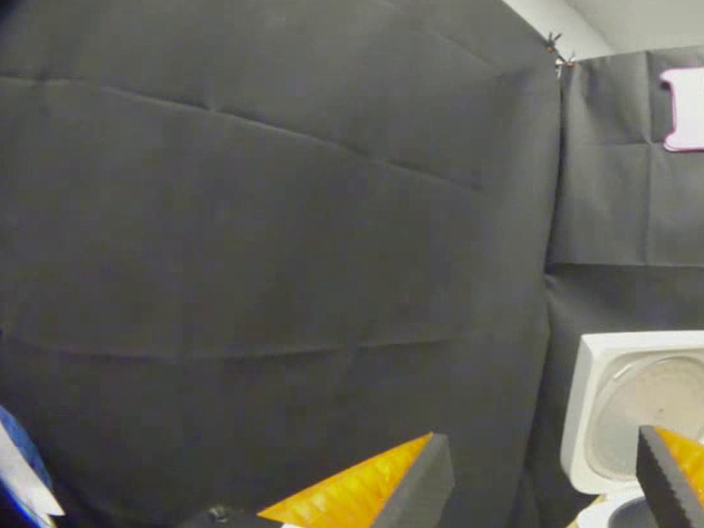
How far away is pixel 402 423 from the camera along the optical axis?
2.663ft

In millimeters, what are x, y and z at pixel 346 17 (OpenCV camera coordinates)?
(-71, -557, 719)

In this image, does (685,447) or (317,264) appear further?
(317,264)

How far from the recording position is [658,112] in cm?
86.5

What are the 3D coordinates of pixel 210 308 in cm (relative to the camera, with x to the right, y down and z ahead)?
(-22.8, 7.4, 61.6)

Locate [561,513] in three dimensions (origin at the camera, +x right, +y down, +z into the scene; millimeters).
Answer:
(491, 821, 861)

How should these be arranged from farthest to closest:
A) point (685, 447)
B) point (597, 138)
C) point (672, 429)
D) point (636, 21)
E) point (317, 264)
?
1. point (636, 21)
2. point (597, 138)
3. point (317, 264)
4. point (672, 429)
5. point (685, 447)

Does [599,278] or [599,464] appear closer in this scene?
[599,464]

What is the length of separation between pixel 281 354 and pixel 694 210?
100.9 centimetres

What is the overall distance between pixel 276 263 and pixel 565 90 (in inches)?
46.38

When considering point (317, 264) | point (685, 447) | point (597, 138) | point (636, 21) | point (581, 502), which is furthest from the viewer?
point (636, 21)

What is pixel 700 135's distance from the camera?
29.46 inches

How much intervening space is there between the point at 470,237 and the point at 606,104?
0.708 m

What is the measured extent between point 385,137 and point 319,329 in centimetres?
43.5

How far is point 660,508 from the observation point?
7.9cm

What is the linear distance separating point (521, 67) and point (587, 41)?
8.184ft

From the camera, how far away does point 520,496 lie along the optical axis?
933 millimetres

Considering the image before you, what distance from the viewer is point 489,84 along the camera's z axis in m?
0.992

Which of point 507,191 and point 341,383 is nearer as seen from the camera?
point 341,383

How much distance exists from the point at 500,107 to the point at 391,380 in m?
0.842

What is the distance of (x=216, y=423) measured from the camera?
2.001 feet

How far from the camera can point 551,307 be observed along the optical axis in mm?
1031

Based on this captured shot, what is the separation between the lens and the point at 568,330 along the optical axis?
38.21 inches
